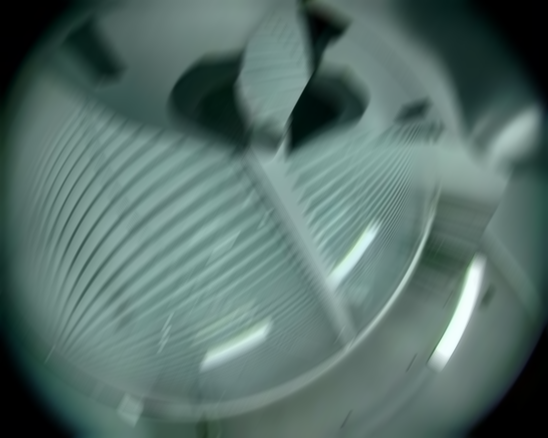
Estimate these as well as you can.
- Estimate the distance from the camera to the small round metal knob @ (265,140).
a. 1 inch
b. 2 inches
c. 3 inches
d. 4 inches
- d.
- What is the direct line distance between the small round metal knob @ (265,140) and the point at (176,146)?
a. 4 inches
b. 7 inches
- a.
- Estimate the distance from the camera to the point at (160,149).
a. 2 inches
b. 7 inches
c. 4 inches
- c.
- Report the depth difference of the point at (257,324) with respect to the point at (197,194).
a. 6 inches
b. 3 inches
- b.
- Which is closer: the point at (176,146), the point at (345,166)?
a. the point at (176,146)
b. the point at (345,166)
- a.
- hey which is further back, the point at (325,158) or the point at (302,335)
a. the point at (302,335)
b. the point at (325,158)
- a.
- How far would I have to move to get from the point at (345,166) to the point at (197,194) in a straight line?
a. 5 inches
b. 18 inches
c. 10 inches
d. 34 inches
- c.
